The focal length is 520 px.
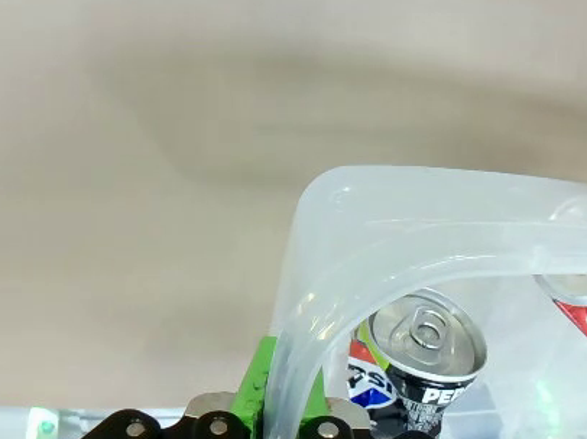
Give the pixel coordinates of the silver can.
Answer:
[422,351]

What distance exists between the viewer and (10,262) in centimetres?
32.3

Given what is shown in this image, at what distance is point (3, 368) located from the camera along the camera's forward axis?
14.22 inches

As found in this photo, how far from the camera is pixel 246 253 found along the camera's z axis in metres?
0.359

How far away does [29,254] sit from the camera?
1.061 feet

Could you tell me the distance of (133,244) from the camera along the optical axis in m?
0.337

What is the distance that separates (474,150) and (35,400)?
0.399m

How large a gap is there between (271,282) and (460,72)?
7.75 inches

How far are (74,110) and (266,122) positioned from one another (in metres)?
0.117

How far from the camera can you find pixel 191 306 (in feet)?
1.211

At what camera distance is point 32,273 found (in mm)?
330

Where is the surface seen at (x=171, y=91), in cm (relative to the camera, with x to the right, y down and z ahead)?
(-7.1, -7.6, 29.7)

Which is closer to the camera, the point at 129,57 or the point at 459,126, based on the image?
the point at 129,57

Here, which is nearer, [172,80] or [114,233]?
[172,80]

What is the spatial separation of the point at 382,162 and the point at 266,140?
3.17 inches

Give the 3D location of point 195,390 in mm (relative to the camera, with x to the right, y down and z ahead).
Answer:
(-79, 141, 409)

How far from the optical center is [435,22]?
0.310 metres

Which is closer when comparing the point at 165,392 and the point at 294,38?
the point at 294,38
